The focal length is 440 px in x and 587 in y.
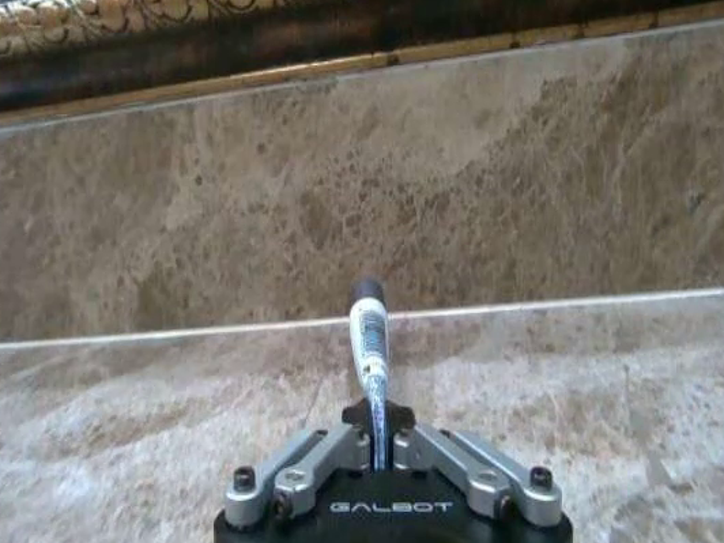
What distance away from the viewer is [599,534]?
0.551ft

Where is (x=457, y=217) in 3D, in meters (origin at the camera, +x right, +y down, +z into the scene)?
(0.061, -0.026, 0.286)

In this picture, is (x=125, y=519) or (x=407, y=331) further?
(x=407, y=331)

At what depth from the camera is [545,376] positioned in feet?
0.793

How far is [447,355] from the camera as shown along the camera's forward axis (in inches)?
10.48

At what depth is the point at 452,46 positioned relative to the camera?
0.855 ft

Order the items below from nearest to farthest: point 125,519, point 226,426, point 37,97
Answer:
point 125,519, point 226,426, point 37,97

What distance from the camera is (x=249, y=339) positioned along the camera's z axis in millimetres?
308

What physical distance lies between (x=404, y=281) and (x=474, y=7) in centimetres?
13.1

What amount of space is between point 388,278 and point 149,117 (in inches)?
6.88

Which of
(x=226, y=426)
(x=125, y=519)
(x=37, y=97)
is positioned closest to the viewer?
(x=125, y=519)

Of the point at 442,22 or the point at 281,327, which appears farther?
the point at 281,327

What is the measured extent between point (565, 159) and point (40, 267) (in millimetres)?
367

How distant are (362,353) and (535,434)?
88 millimetres

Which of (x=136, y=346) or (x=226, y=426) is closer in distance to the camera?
(x=226, y=426)

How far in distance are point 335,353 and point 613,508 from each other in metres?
0.160

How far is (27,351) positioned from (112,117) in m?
0.158

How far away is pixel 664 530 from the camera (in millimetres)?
166

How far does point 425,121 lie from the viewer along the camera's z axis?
10.68 inches

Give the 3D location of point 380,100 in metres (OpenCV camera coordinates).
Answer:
(0.011, -0.078, 0.270)

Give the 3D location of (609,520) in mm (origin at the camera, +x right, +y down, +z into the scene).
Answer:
(96, 72, 172)

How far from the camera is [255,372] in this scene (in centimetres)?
27.6

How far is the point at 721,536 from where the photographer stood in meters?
0.162
